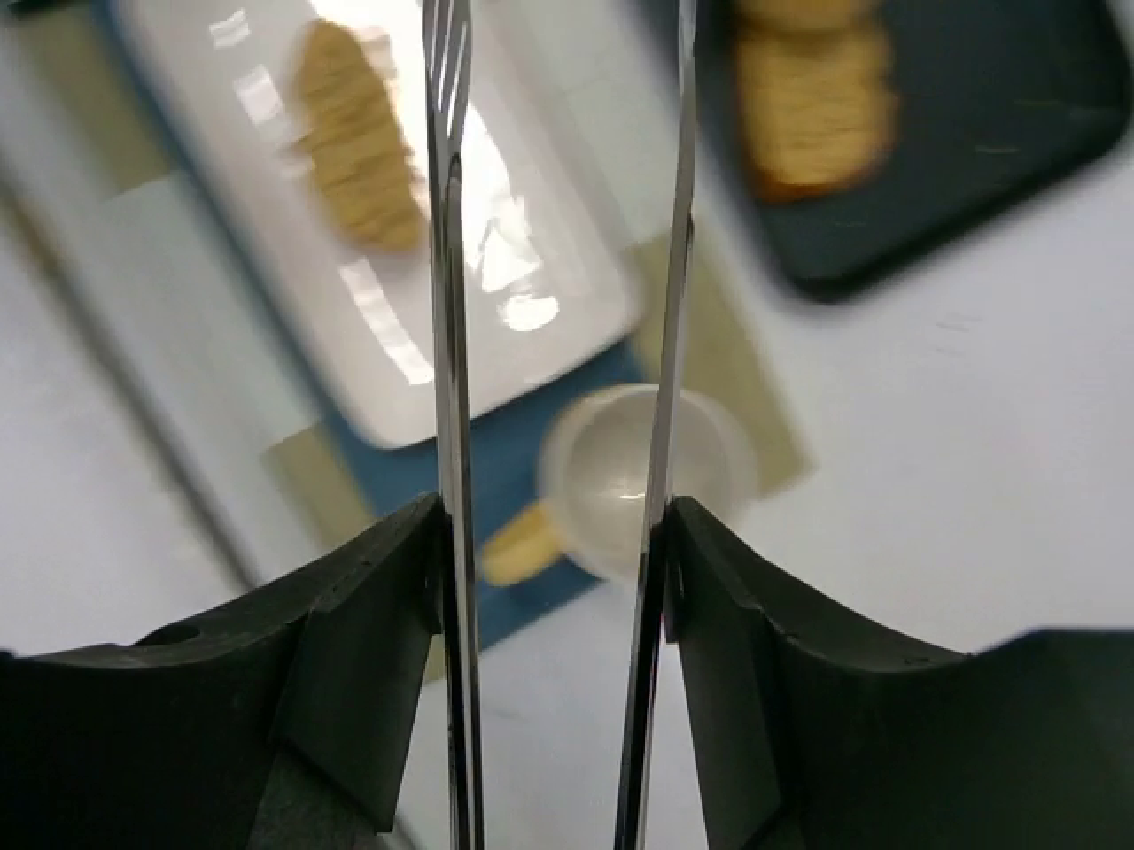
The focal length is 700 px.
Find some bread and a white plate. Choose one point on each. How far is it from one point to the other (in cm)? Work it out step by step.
Bread: pixel (351, 142), depth ≈ 30.1 cm
White plate: pixel (553, 296), depth ≈ 34.0 cm
Gap across the image ≈ 10.5 cm
Depth gap = 34.0 − 30.1 = 3.9 cm
Total distance = √(gap across the image² + depth gap²) = √(10.5² + 3.9²) = 11.2 cm
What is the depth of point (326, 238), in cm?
33.0
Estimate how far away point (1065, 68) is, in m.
0.376
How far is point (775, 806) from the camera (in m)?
0.068
